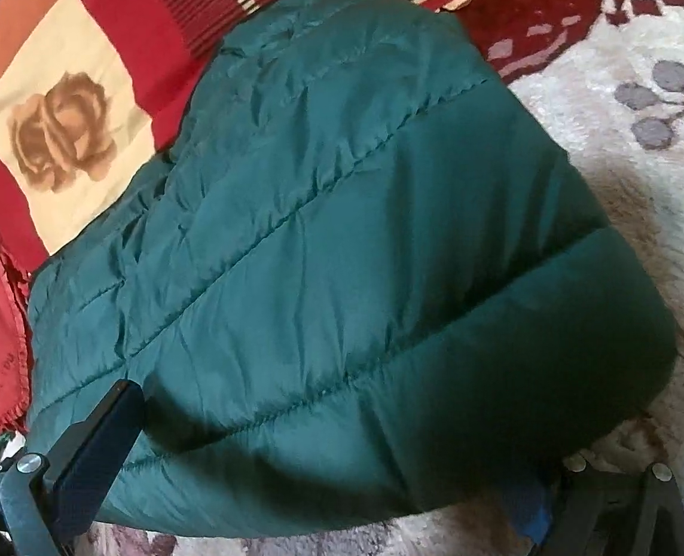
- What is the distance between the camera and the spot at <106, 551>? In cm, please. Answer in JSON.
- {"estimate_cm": 18.1}
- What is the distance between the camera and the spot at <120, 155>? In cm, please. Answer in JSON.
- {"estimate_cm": 31.2}
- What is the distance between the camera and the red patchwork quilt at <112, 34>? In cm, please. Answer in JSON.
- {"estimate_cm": 25.8}
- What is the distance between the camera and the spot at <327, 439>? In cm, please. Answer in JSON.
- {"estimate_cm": 8.4}
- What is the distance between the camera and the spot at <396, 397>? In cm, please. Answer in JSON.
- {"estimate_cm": 7.8}
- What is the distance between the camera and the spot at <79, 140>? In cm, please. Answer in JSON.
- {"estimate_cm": 31.6}
